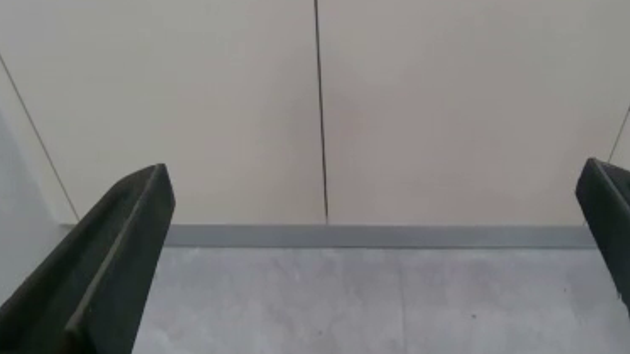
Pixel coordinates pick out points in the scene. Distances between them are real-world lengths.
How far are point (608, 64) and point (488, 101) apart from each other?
15.2cm

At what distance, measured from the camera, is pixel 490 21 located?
0.652 meters

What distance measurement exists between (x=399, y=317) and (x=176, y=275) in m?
0.406

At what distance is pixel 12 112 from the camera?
78.7cm

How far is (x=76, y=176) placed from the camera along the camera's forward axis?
34.20 inches

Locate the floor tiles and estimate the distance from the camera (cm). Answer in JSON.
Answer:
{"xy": [374, 334], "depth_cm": 88.5}

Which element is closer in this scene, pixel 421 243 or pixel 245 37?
pixel 245 37

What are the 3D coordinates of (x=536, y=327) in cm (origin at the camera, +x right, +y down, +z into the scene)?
(36.0, 24.6, 86.9)

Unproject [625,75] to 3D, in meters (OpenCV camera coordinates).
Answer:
(0.397, -0.130, 0.690)

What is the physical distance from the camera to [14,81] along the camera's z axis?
75.4 cm

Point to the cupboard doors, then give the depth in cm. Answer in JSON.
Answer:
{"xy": [477, 46], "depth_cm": 67.7}

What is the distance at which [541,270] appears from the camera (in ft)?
3.134

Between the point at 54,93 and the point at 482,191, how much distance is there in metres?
0.630

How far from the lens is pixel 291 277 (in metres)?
0.984

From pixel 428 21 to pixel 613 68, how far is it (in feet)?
0.819

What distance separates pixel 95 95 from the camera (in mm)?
761

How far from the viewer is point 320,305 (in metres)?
0.935

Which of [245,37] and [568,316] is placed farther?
[568,316]
